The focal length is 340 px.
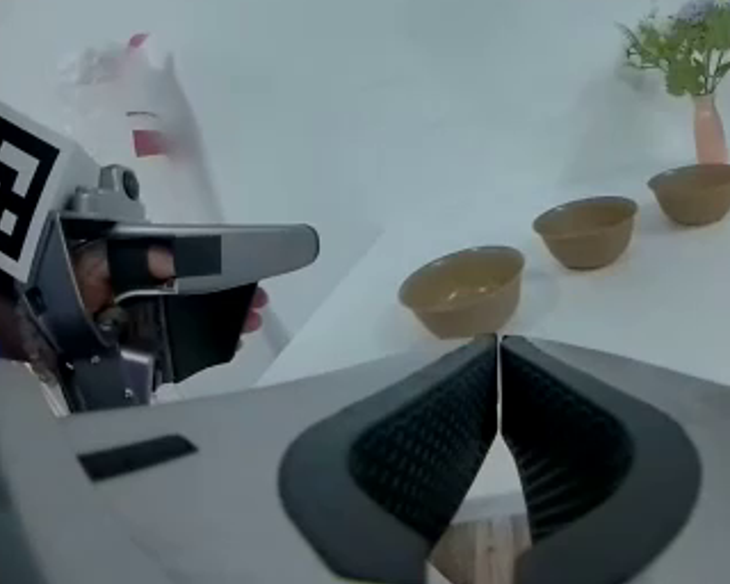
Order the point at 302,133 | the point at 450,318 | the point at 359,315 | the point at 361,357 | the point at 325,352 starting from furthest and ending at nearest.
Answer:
the point at 302,133 → the point at 359,315 → the point at 325,352 → the point at 361,357 → the point at 450,318

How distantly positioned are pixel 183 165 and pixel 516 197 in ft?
2.77

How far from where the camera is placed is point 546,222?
1.139 ft

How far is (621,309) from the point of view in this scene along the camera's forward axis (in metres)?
0.24

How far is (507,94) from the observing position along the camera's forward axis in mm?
560

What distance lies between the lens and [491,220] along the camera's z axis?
570 mm

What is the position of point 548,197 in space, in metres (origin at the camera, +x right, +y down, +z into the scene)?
(0.336, -0.165, 0.565)

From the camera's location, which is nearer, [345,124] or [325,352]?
[325,352]

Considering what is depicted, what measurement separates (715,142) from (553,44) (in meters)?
0.38

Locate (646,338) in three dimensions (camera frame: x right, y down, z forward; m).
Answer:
(0.195, 0.049, 0.203)

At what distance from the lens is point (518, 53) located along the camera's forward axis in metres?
0.51

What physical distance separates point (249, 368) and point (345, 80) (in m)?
0.72

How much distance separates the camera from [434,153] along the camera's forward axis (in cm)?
66.7

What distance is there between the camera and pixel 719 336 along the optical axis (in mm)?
162

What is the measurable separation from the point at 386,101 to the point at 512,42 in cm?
29.1

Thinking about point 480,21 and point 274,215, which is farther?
point 274,215

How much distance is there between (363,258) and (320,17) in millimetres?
523

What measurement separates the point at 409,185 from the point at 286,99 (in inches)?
13.52

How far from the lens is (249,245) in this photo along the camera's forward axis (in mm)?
198

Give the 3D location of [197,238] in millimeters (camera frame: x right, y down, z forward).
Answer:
(-86, -23, 182)

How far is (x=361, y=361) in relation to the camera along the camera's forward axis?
352 millimetres

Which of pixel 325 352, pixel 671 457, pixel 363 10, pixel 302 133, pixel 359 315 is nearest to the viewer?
pixel 671 457

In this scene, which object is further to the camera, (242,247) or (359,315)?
(359,315)
